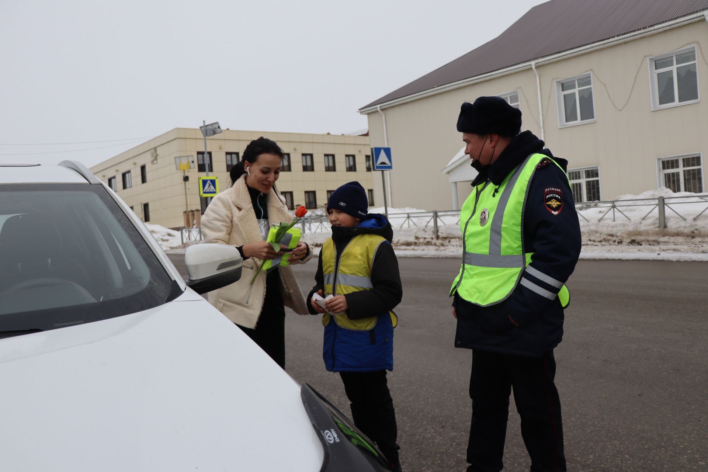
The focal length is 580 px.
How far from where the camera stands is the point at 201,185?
21547 millimetres

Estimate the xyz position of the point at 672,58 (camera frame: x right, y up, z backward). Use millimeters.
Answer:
(11262, 6286, -20422)

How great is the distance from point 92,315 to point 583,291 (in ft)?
25.4

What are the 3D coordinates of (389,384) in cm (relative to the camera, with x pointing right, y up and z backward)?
(29, -123, -477)

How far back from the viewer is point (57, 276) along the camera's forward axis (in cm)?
215

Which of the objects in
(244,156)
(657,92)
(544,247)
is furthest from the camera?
(657,92)

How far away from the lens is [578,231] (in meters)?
2.39

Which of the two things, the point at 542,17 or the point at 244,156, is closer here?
the point at 244,156

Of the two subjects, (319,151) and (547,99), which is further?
(319,151)

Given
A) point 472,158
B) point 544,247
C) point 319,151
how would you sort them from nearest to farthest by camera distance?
point 544,247, point 472,158, point 319,151

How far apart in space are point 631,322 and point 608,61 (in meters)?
18.4

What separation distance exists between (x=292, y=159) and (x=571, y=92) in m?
31.6

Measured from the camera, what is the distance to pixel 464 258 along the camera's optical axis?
9.27 ft

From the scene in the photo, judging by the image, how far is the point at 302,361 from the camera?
18.6ft

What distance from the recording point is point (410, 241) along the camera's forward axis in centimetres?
1953

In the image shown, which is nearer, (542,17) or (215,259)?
(215,259)

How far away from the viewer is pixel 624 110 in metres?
21.5

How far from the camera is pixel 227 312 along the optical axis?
3328 millimetres

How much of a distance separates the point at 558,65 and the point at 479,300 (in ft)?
76.1

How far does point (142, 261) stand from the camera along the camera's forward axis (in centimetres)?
226

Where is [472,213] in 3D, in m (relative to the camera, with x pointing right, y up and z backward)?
(0.58, 0.11, -2.81)

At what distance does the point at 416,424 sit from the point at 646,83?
2094 cm

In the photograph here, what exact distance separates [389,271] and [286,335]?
420 cm
